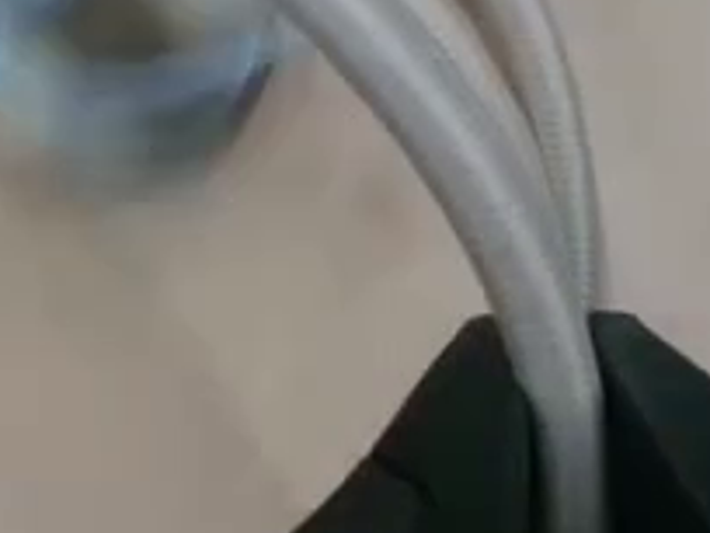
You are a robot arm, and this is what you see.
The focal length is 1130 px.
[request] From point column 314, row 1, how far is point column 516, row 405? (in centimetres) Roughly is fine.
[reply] 3 cm
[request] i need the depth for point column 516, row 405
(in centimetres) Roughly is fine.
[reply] 8 cm
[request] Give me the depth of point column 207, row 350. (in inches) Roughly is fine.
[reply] 14 in
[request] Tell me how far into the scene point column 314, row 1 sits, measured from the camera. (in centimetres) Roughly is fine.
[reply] 9 cm
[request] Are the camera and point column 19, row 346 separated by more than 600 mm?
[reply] no
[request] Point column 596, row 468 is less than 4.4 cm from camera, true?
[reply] no
